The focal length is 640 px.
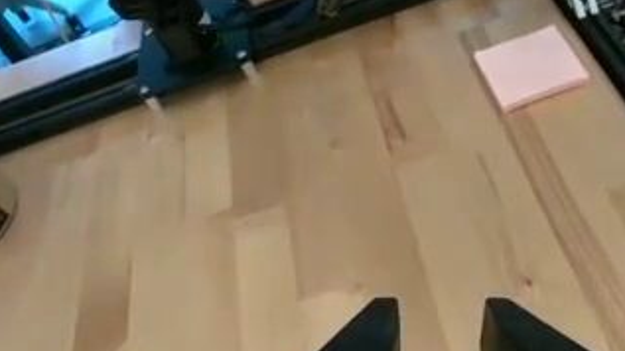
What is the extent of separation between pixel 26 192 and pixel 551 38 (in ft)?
1.748

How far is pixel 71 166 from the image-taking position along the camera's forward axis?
2.233 ft

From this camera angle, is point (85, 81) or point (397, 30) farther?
point (85, 81)

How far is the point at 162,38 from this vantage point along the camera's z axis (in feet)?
2.188

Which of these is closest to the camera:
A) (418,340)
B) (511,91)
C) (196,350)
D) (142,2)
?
(418,340)

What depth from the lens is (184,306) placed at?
50.6 centimetres

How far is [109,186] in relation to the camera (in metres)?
0.638

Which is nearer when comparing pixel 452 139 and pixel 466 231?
pixel 466 231

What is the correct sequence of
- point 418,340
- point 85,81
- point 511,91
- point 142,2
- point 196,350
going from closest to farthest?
point 418,340, point 196,350, point 511,91, point 142,2, point 85,81

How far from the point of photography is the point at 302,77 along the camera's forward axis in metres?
0.651

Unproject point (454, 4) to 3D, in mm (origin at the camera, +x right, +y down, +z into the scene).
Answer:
(146, -173, 652)

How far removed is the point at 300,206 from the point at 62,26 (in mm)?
2194

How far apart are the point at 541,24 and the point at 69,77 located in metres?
0.521

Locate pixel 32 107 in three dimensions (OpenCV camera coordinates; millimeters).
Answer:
(-314, -75, 766)

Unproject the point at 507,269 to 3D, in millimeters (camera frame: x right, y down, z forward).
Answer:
(136, 65, 429)

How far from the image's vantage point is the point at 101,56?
2.607ft

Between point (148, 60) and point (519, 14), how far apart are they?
39.0 centimetres

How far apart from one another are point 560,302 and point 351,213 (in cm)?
17.9

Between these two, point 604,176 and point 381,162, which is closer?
point 604,176

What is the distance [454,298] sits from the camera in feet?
1.402

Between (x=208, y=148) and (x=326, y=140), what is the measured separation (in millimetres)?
122

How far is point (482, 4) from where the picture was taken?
0.637 meters

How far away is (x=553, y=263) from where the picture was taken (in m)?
0.420
